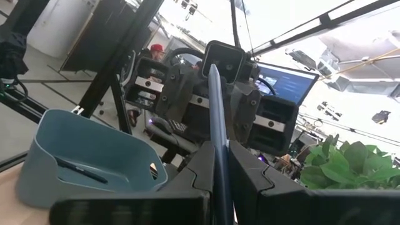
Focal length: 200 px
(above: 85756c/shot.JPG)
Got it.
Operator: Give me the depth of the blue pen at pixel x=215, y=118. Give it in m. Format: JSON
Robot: {"answer_m": 0.12}
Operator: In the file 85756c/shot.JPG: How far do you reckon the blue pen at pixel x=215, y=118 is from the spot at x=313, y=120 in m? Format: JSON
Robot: {"answer_m": 5.04}
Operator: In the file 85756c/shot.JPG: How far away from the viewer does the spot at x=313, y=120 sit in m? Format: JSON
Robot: {"answer_m": 4.49}
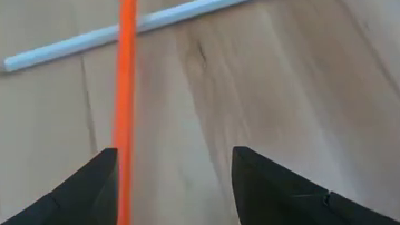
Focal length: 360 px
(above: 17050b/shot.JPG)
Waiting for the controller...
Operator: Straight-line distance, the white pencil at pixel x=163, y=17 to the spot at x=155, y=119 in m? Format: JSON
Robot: {"answer_m": 0.05}
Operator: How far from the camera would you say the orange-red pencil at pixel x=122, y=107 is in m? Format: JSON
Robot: {"answer_m": 0.15}
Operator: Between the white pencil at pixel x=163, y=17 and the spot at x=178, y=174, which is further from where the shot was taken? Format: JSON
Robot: {"answer": "white pencil at pixel x=163, y=17"}
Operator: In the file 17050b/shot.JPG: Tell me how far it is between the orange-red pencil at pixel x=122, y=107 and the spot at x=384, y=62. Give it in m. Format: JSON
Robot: {"answer_m": 0.11}
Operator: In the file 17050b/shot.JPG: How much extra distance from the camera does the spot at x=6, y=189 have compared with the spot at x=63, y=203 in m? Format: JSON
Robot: {"answer_m": 0.07}
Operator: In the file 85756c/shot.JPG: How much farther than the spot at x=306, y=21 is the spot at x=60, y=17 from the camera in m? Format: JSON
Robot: {"answer_m": 1.00}
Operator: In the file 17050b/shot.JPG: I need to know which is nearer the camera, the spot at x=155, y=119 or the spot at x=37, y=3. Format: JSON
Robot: {"answer": "spot at x=155, y=119"}
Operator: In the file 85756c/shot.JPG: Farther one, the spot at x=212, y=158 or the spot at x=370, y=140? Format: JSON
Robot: {"answer": "spot at x=370, y=140"}
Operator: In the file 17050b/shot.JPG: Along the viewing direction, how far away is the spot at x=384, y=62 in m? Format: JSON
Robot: {"answer_m": 0.16}
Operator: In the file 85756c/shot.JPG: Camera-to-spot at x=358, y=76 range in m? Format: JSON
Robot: {"answer_m": 4.10}
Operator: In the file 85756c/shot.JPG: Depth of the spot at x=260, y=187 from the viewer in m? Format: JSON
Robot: {"answer_m": 0.06}
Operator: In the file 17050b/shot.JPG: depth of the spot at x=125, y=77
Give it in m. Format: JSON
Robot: {"answer_m": 0.15}
